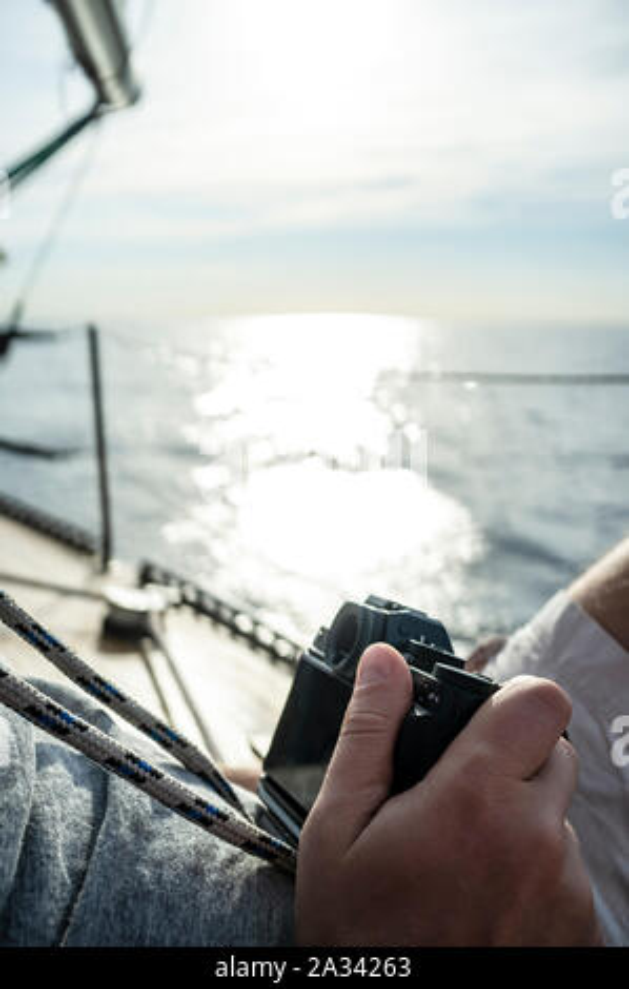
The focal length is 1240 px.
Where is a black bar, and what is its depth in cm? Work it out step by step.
Location: (102, 449)
Opposite edges: (93, 327), (106, 569)
Apparent size = sqrt((106 - 93)^2 + (569 - 327)^2) = 242 px
True size: about 60.0 cm
Distance from the camera = focal length * true size / apparent size = 1240 * 60.0 / 242 = 307.4 cm
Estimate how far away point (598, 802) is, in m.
1.112
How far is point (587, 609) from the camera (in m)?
1.232
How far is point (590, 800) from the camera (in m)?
1.120
